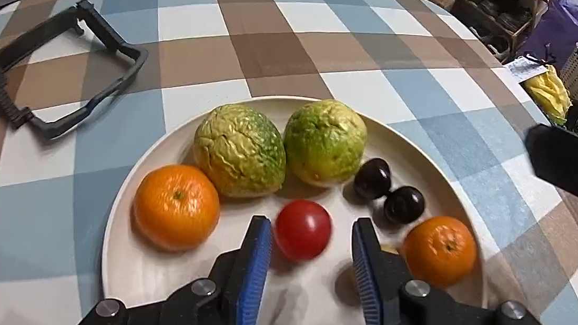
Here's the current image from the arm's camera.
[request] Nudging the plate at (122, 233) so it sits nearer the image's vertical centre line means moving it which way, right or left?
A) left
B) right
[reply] B
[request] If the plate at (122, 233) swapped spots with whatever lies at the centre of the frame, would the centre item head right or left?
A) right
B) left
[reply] B
